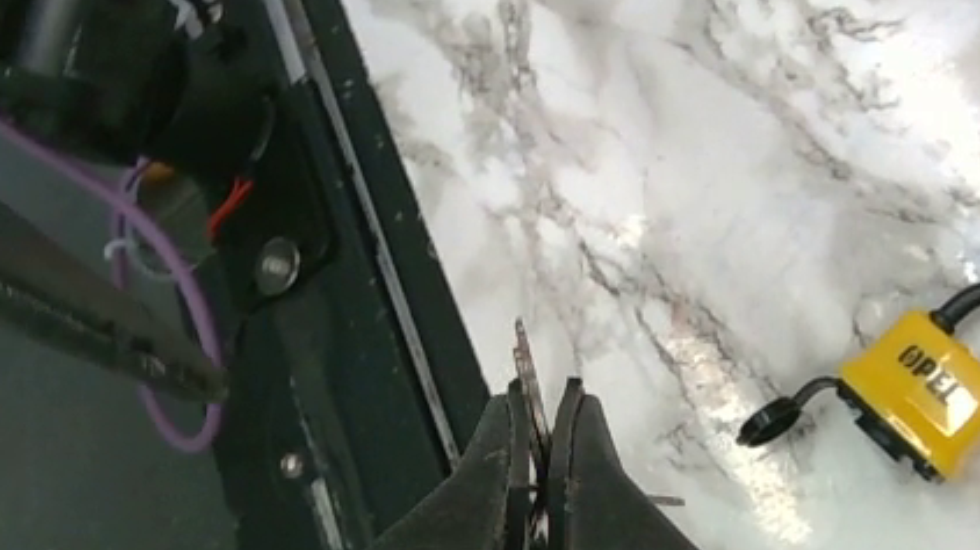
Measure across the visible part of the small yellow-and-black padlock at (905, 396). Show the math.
Real span: about 4.6 cm
Edges: (872, 344), (954, 471)
Span in pixels = sqrt((954 - 872)^2 + (471 - 344)^2) = 151 px
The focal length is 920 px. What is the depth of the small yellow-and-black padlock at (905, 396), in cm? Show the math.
Depth = focal length * real span / span in pixels = 920 * 4.6 / 151 = 28.0 cm
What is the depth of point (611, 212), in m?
0.38
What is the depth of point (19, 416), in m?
0.55
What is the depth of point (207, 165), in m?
0.47
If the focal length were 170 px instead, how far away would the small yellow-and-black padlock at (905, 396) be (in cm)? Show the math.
Depth = focal length * real span / span in pixels = 170 * 4.6 / 151 = 5.2 cm
